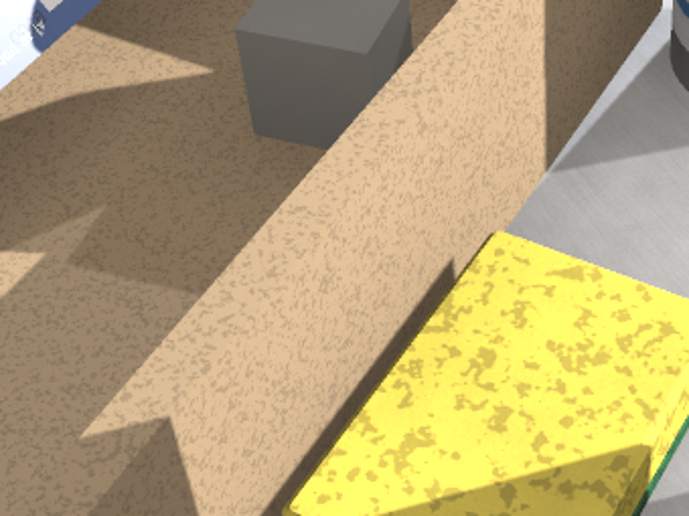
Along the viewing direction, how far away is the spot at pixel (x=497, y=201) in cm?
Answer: Approx. 41.5 cm.
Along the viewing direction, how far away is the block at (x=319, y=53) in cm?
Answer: Approx. 42.7 cm.
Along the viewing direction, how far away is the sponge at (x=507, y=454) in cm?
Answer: Approx. 34.5 cm.
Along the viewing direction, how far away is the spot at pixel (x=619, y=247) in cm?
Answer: Approx. 41.9 cm.
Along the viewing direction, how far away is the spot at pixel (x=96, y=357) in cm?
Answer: Approx. 40.7 cm.
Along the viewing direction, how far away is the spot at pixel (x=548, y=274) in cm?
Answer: Approx. 38.2 cm.
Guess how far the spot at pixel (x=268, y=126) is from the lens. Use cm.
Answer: Approx. 45.7 cm.
